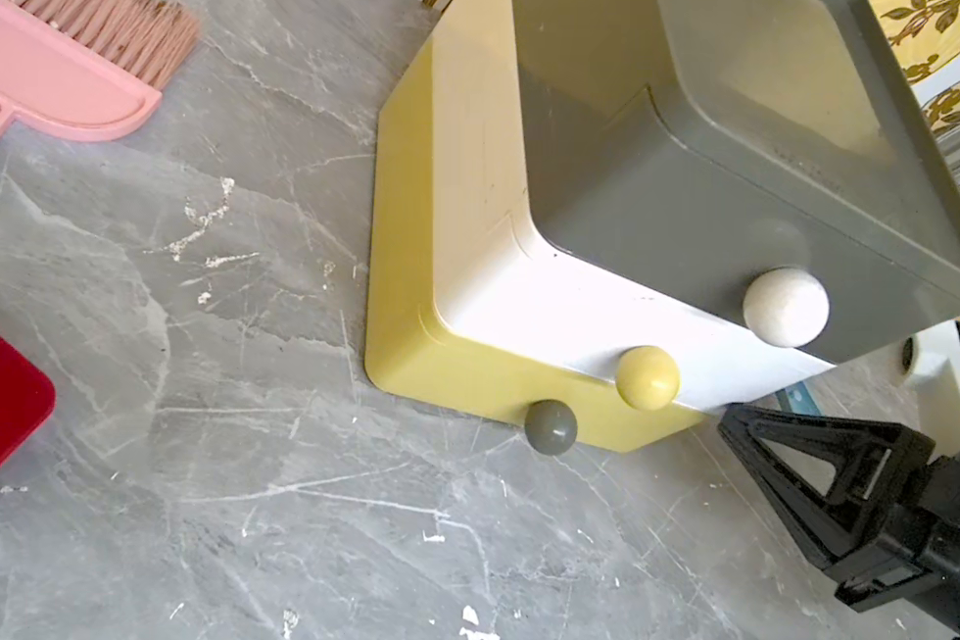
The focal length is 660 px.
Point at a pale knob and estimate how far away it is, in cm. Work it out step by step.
Location: (784, 305)
Edge pixels: (786, 268), (786, 347)
Apparent size = 347 - 268 = 79 px
Actual size ≈ 2.8 cm
Distance from the camera = focal length * actual size / apparent size = 660 * 2.8 / 79 = 23.4 cm
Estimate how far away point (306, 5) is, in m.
0.46
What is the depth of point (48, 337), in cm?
28.4
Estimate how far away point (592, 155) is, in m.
0.23
